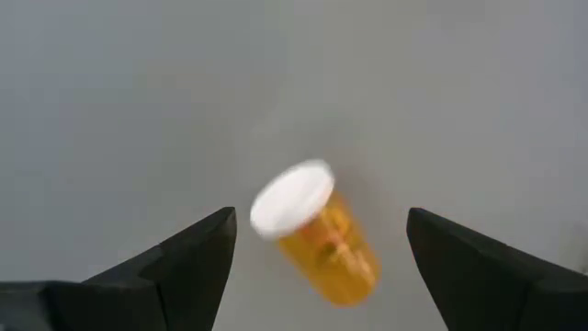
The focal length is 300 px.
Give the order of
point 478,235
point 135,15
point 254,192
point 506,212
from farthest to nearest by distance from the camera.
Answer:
point 506,212 > point 254,192 > point 135,15 > point 478,235

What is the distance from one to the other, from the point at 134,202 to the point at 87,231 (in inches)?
1.06

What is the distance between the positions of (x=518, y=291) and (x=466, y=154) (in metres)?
0.154

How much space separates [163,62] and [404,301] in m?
0.212

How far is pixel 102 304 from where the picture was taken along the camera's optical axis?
1.71 inches

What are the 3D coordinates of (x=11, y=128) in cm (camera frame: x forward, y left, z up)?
(13.1, 12.7, 1.8)

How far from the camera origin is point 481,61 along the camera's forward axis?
18.2cm

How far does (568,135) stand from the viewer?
21.3 cm

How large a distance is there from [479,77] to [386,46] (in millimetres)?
68

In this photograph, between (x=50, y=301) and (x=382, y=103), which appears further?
(x=382, y=103)

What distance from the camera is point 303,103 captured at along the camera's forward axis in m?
0.161

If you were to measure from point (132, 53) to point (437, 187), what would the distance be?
0.622ft

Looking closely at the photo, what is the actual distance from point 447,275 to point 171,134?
0.434 ft

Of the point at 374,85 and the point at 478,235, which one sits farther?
the point at 374,85

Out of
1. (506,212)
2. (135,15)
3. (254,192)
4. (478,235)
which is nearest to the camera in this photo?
(478,235)

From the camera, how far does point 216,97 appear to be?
5.87 inches

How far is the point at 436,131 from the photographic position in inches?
7.30

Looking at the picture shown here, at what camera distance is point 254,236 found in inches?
6.72

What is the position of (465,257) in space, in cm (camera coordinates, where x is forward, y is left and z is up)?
(7.5, -4.3, -2.3)

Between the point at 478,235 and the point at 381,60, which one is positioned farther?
the point at 381,60

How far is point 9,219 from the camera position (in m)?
0.139

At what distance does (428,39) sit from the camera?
0.171m

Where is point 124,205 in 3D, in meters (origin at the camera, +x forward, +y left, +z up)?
(0.150, 0.087, -0.019)
